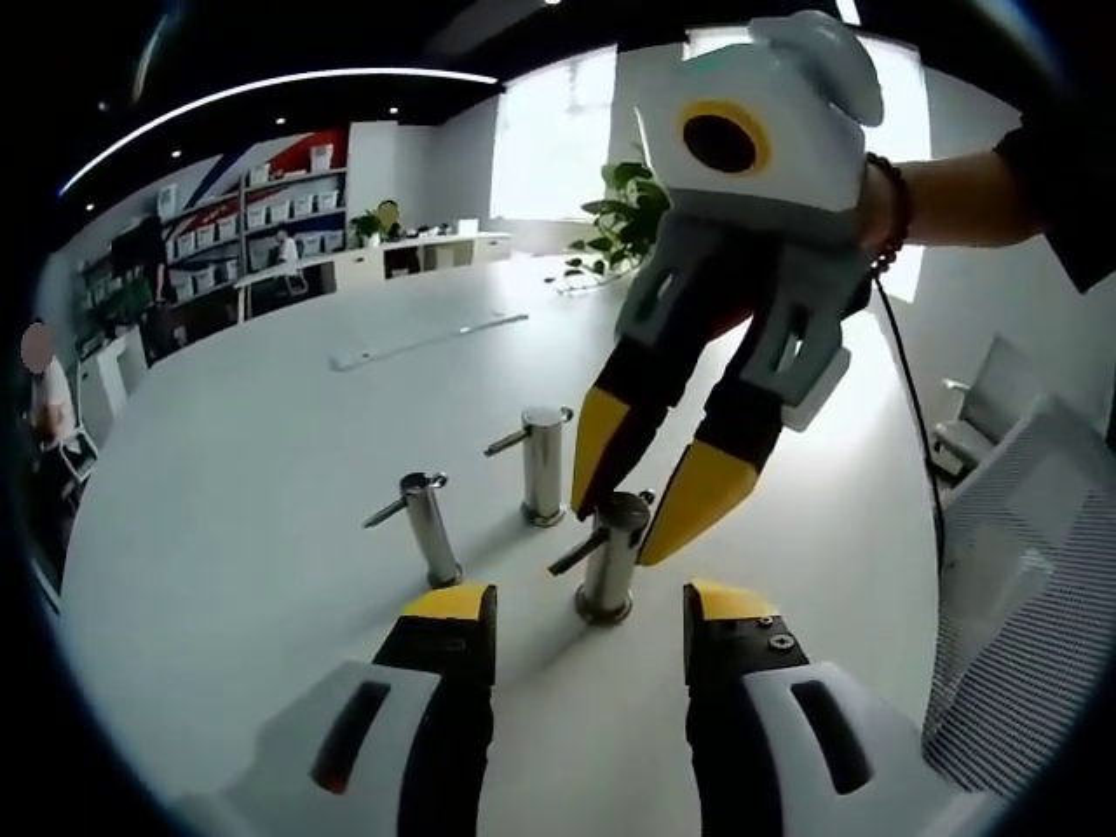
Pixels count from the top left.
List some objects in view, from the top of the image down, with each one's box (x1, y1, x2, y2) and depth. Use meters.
green potted plant: [565, 162, 670, 277], 0.737 m
white storage bin: [317, 190, 338, 213], 3.269 m
white storage bin: [293, 195, 314, 218], 3.052 m
green potted plant: [350, 209, 384, 248], 2.446 m
white storage bin: [323, 230, 345, 253], 3.556 m
white storage bin: [298, 232, 323, 256], 3.346 m
metal cylinder with handle: [485, 406, 574, 527], 0.169 m
metal cylinder with handle: [363, 473, 462, 588], 0.127 m
metal cylinder with handle: [549, 492, 654, 624], 0.143 m

